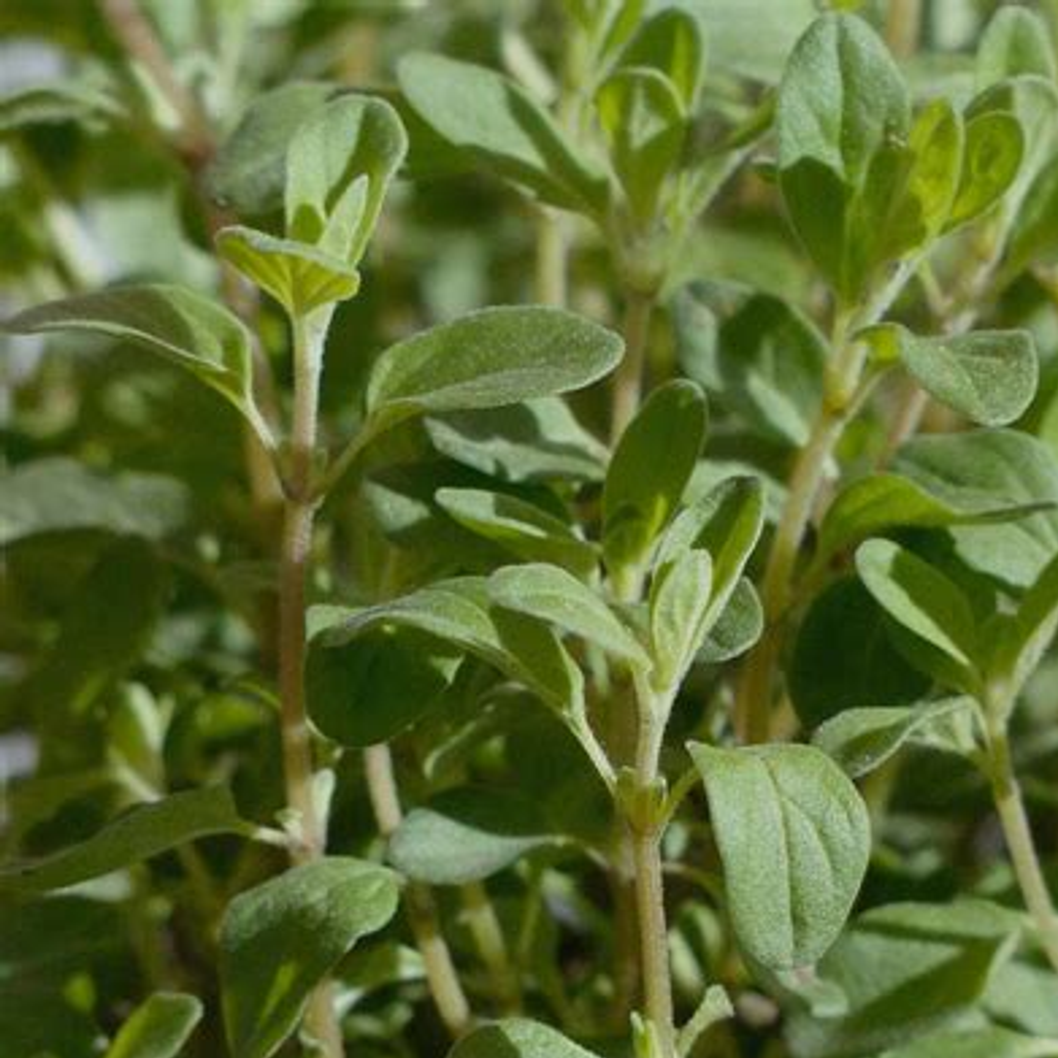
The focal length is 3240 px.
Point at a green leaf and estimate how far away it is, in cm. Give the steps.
Location: (837, 136)
Opposite edges: (829, 282), (848, 14)
Apparent size = √((848 - 829)² + (282 - 14)²) = 269 px
Physical size ≈ 1.3 cm
Distance = focal length × physical size / apparent size = 3240 × 1.3 / 269 = 15.7 cm
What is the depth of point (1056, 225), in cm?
16.8
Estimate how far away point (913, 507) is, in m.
0.155
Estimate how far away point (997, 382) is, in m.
0.145
